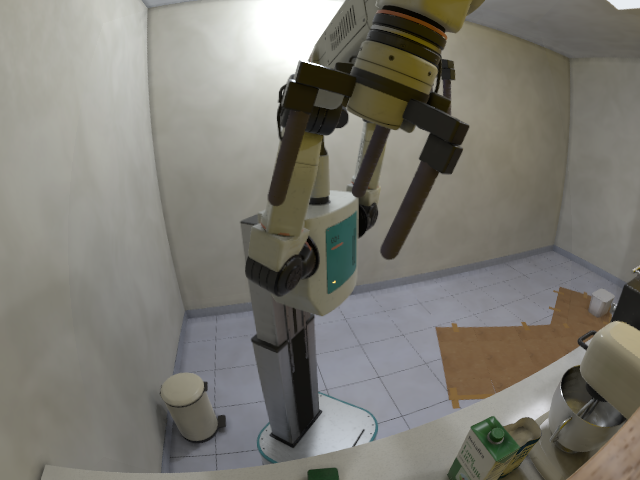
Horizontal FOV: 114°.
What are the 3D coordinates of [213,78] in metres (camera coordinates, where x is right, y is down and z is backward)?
(-0.790, -1.198, -2.084)

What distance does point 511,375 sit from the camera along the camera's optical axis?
1.828 metres

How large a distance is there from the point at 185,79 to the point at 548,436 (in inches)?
107.10

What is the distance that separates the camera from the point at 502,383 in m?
1.775

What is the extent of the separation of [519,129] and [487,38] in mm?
1047

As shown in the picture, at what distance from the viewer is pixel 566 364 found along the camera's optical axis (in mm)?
771

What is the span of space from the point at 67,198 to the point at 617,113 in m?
4.717

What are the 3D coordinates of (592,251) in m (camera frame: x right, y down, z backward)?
(3.437, 0.145, -3.021)

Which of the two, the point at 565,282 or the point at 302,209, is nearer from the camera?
the point at 302,209

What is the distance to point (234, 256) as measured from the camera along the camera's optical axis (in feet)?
8.561

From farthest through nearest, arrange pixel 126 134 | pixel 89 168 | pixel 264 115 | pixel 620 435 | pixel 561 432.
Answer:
pixel 264 115 → pixel 126 134 → pixel 89 168 → pixel 561 432 → pixel 620 435

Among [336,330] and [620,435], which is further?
[336,330]

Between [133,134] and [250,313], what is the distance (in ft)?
5.874

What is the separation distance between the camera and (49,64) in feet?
2.300

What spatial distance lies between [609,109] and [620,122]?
0.214 metres

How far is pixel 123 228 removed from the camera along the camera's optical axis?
1466 millimetres

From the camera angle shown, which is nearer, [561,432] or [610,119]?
[561,432]

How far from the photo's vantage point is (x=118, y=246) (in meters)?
1.375

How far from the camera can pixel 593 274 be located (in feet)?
9.720

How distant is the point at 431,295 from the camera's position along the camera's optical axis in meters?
2.929

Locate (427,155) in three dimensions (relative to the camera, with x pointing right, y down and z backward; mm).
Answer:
(81, -64, -227)

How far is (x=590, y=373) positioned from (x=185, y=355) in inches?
96.82

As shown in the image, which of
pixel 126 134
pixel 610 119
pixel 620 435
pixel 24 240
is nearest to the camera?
pixel 620 435
